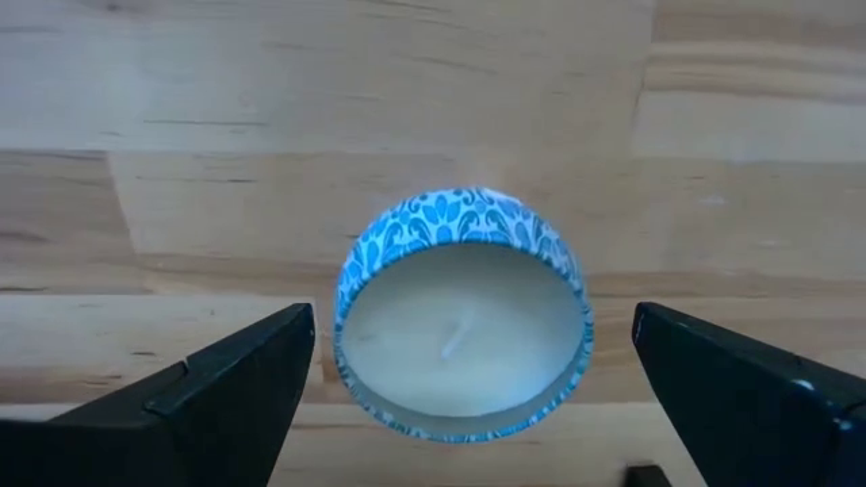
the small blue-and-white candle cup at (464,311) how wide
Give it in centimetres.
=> 5.9 centimetres.
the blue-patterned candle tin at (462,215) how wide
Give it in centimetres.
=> 5.9 centimetres.
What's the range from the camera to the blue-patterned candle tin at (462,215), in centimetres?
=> 9.6 centimetres.
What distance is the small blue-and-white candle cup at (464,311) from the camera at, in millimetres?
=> 107 millimetres.
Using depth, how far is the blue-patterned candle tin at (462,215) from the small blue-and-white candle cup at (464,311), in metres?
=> 0.025 metres.
